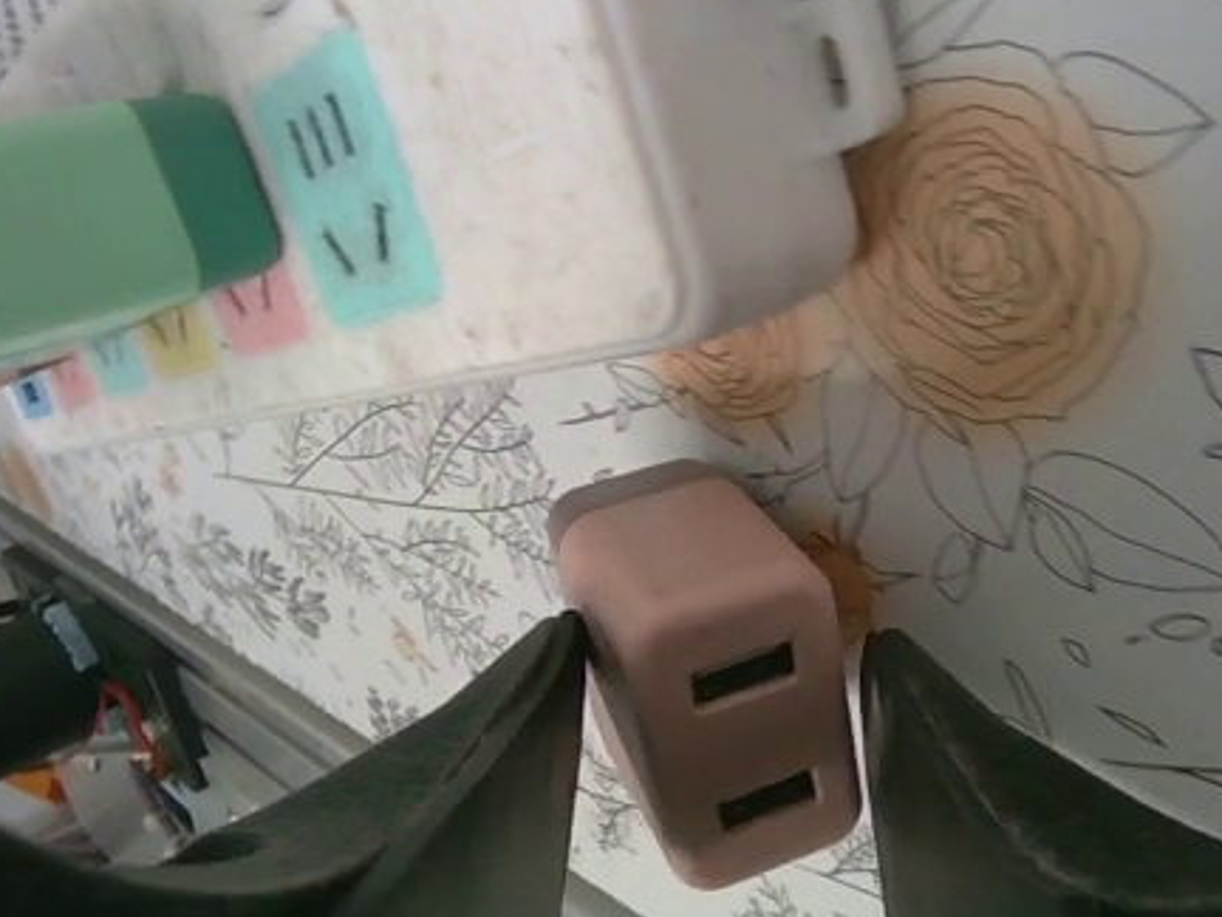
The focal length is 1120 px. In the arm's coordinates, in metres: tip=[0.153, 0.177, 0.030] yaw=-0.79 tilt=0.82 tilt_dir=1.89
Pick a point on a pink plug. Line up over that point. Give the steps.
Pink plug: at (719, 706)
Where the gripper would land: (722, 648)
Gap right in the picture ≈ 0.012 m
Gap up in the picture ≈ 0.005 m, after correcting for the viewing angle (in raw pixels, the point is below the landing spot)
Picture right, in the arm's axes = (cos(yaw), sin(yaw)) = (cos(-0.79), sin(-0.79)) = (0.704, -0.710)
Picture up, in the arm's axes = (-sin(yaw), cos(yaw)) = (0.710, 0.704)
Move = gap right × picture right + gap up × picture up = 0.012 × (0.704, -0.710) + 0.005 × (0.710, 0.704) = (0.012, -0.005) m
Goal = tip + move = (0.153, 0.177) + (0.012, -0.005) = (0.165, 0.172) m
Distance to move = √(0.012² + (-0.005)²) = 0.013 m
Lined up to begin with (within 0.02 m)? 0.013 < 0.02, so yes
